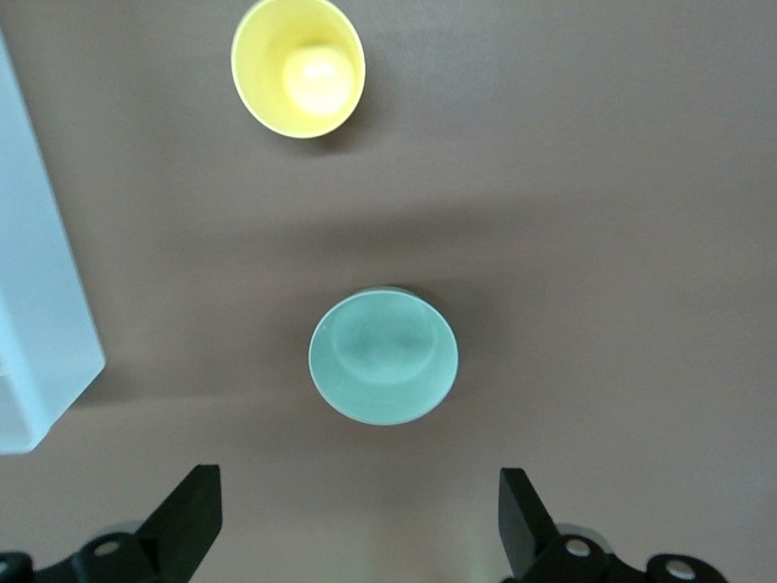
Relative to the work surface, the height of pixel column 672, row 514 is 0 mm.
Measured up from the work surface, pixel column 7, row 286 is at 77 mm.
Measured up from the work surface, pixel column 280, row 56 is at 18 mm.
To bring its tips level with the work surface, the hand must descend 247 mm.
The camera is 376 mm above the work surface.
